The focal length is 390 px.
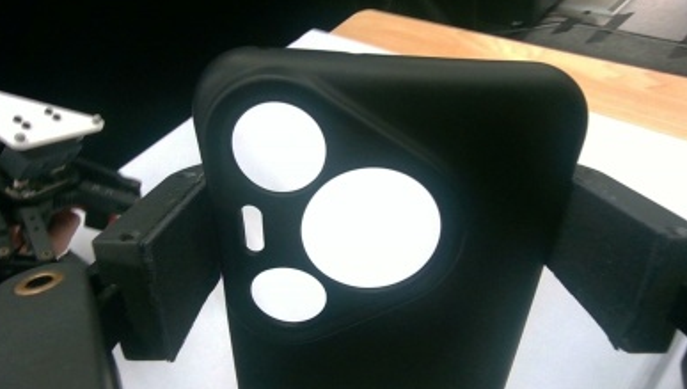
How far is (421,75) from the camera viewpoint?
74 mm

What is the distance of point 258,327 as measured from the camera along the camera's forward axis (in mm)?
95

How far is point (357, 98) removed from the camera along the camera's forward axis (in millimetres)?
75

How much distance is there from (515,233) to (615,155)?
0.294 m

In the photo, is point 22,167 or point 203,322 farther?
point 203,322

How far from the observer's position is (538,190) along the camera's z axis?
0.264ft

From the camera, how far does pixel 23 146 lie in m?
0.265

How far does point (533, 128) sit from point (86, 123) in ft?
1.068

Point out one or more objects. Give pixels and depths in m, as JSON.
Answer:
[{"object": "case", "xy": [394, 235], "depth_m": 0.085}]

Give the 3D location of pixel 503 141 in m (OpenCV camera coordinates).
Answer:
(0.032, -0.011, 0.077)

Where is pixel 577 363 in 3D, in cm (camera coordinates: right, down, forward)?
(14.2, 10.2, 22.9)

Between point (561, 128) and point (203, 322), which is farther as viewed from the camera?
point (203, 322)

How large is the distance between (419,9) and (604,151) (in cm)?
135.7

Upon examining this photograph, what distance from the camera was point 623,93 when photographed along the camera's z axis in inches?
14.66

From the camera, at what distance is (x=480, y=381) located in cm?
9.9

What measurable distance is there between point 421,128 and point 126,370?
14.29 inches

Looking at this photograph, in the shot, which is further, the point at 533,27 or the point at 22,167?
the point at 533,27

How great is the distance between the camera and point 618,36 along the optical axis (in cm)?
136.7
